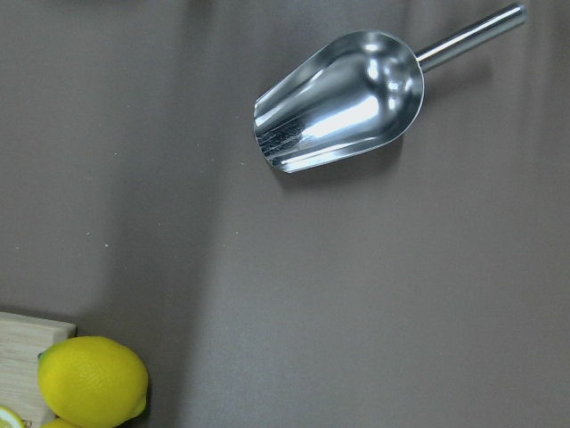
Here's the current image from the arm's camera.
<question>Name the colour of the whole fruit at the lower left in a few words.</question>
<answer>Bright yellow</answer>
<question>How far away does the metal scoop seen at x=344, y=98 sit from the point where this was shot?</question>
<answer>About 0.347 m from the camera.</answer>
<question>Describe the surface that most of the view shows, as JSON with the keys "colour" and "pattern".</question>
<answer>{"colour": "grey-brown", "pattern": "plain with a few small specks"}</answer>
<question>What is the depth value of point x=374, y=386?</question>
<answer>0.378 m from the camera.</answer>
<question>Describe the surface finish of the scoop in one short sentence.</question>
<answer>It is smooth and shiny, with bright reflections.</answer>
